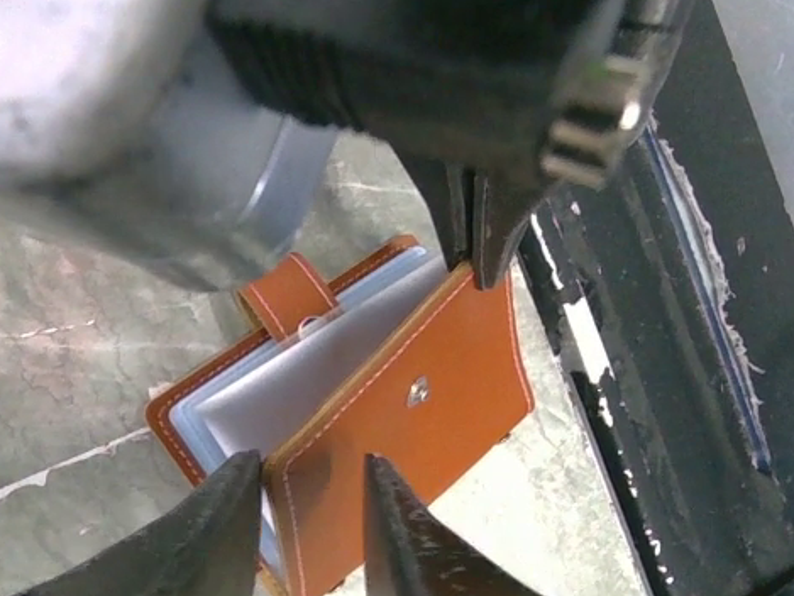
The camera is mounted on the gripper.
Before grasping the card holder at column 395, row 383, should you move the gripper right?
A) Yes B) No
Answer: A) Yes
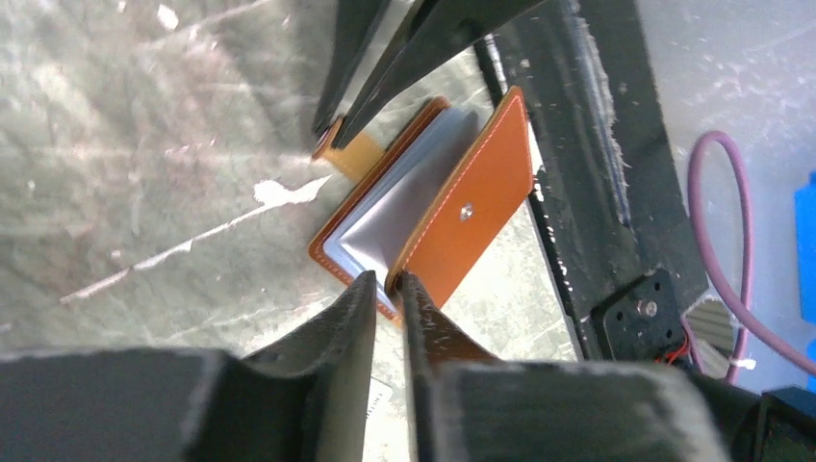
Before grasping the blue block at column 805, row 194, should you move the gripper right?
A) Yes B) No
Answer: A) Yes
